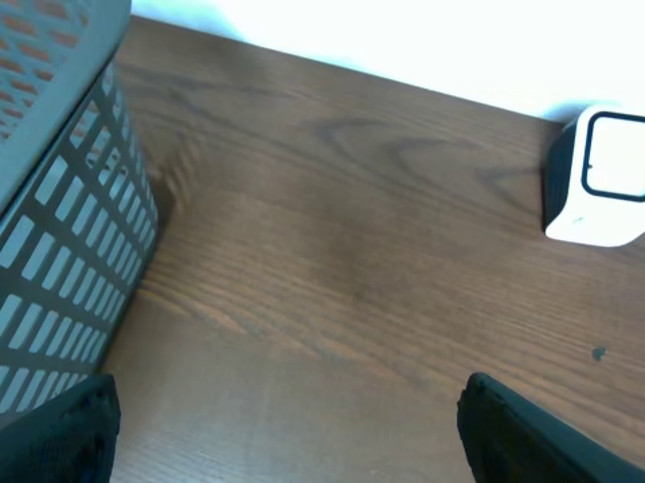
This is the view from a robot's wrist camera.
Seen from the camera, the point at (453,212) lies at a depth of 19.5 inches.
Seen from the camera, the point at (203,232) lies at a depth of 18.2 inches.
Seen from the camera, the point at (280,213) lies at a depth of 18.8 inches.
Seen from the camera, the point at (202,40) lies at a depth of 22.0 inches.
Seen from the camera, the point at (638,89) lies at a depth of 19.1 inches.
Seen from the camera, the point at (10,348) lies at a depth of 8.8 inches.
